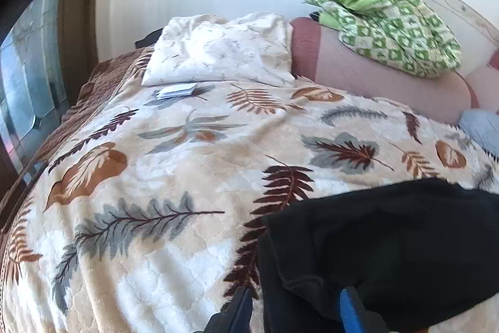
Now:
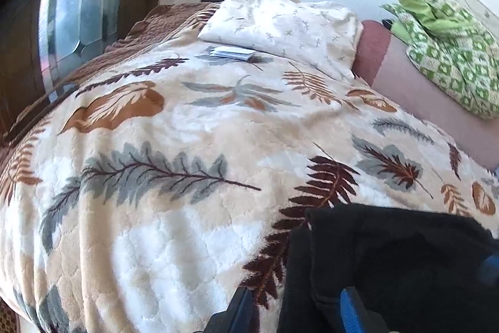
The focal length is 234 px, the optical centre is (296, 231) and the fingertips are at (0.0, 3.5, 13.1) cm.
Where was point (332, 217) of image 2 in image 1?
[283, 219]
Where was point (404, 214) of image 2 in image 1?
[359, 194]
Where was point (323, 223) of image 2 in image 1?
[277, 226]
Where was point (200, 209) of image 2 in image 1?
[178, 243]
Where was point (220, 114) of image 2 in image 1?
[177, 155]
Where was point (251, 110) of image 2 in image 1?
[202, 144]
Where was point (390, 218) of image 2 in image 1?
[344, 202]
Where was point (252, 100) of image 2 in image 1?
[202, 133]
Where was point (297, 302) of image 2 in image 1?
[271, 297]
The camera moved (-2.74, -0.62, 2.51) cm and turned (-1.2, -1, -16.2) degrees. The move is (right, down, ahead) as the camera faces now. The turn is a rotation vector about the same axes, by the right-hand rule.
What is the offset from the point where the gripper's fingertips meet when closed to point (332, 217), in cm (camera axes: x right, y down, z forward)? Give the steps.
In image 1: (283, 219)
Lens distortion: small
With the camera's turn undone = (283, 219) rotated by (1.2, 1, 16.2) degrees = (292, 212)
Disparity in x = 292 - 332 = -40 px
Pixels from centre = 292 - 296 = -4 px
Depth = (focal length × move right - pixels from centre × move ahead) / disparity = (234 × (-2.74) - (-4) × 2.51) / (-40) = (-641.16 - (-10.04)) / (-40) = -631.12 / (-40) = 15.8 cm
Right of the camera = (x - centre x) × depth / focal length = (332 - 296) × 15.8 / 234 = 2.4 cm
Down from the camera = (y - centre y) × depth / focal length = (217 - 231) × 15.8 / 234 = -0.9 cm
From the fingertips = (right, down, depth) - fingertips = (2.4, -0.9, 15.8) - (0.0, 3.5, 13.1) = (2.4, -4.4, 2.7) cm
Would closing now pinch that exact spot? no
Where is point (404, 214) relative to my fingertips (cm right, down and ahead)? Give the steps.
In image 1: (359, 194)
Lens distortion: too large to triangulate
Estimated depth ≈ 19.4 cm
Right of the camera ≈ 9.7 cm
Down from the camera ≈ -1.6 cm
From the fingertips = (right, down, depth) - fingertips = (9.7, -1.6, 19.4) - (0.0, 3.5, 13.1) = (9.7, -5.1, 6.3) cm
Would closing now pinch that exact spot? no
